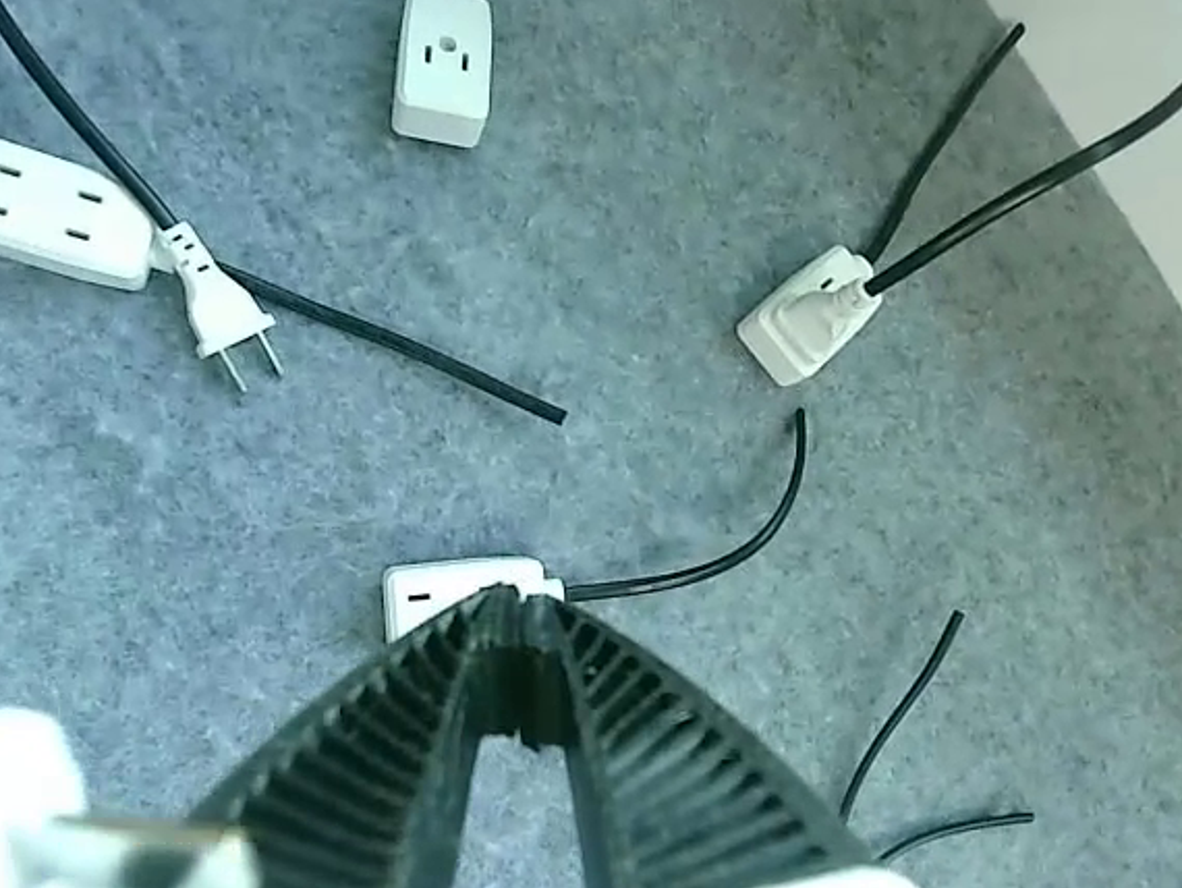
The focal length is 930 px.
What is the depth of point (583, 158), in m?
0.367
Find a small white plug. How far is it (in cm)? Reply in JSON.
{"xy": [818, 310], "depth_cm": 35.9}
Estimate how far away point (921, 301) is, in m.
0.412
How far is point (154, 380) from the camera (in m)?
0.302
